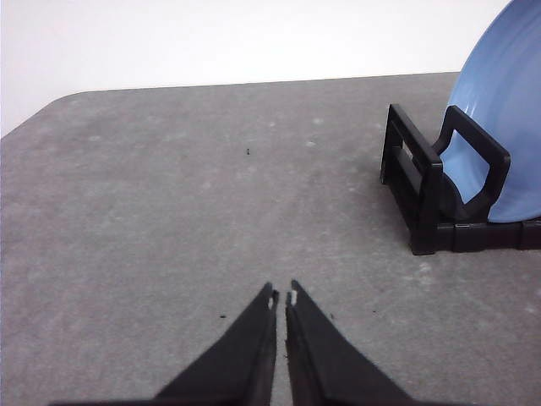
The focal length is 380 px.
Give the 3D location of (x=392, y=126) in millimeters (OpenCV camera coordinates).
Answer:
(104, -71, 360)

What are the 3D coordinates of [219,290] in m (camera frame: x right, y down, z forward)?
(-0.045, 0.064, 0.278)

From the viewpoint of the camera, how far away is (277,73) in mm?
697

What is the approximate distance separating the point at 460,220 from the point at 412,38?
48.5 cm

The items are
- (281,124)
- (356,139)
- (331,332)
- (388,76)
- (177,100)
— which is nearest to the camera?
(331,332)

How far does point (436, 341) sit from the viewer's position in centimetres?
23.5

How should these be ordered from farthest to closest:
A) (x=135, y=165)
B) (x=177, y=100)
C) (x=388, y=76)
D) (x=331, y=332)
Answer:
1. (x=388, y=76)
2. (x=177, y=100)
3. (x=135, y=165)
4. (x=331, y=332)

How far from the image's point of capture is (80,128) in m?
0.555

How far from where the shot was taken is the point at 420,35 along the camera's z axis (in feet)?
2.180

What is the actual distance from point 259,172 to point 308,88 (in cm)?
29.7

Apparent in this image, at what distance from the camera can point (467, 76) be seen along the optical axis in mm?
378

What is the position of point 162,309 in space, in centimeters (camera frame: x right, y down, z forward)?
(-8.2, 7.4, 26.6)

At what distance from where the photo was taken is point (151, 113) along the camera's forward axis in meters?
0.597

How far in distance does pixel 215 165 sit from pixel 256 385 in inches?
14.98

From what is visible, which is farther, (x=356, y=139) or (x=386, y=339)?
(x=356, y=139)

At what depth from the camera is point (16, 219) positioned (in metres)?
0.367

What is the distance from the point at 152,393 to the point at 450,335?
180 mm

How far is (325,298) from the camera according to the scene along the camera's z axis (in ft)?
0.879

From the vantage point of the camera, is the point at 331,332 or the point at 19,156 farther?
the point at 19,156

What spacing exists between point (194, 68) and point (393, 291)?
1.860 ft

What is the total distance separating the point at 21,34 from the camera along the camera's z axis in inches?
25.57

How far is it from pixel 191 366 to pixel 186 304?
20.2 cm

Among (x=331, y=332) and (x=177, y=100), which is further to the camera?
(x=177, y=100)
